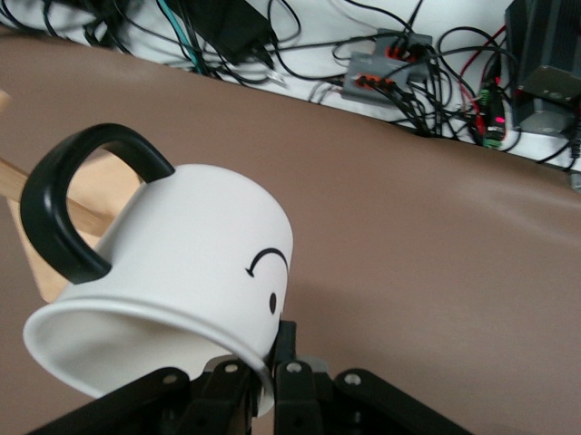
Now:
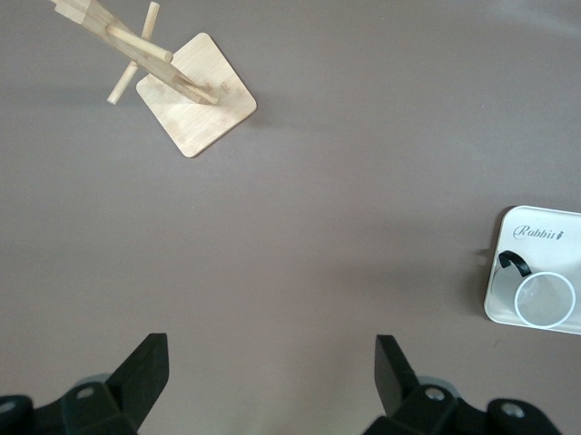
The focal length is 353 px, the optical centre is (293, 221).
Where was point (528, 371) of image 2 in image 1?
out of view
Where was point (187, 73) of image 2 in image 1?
[82, 193]
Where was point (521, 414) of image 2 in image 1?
on the gripper
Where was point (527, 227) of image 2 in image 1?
out of view
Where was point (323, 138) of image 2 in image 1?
hidden
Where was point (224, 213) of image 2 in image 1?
[77, 398]
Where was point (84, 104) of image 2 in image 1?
out of view
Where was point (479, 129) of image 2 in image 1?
[447, 326]
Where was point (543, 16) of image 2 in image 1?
[509, 211]
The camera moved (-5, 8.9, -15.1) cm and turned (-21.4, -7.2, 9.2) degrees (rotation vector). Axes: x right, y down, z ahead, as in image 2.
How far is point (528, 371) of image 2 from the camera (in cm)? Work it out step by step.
Same point in image 1: out of view, so can't triangulate
Estimated depth ≈ 66.5 cm
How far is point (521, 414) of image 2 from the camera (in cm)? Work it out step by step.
Same point in image 1: it moves with the camera, so can't triangulate
Estimated depth ≈ 9.2 cm
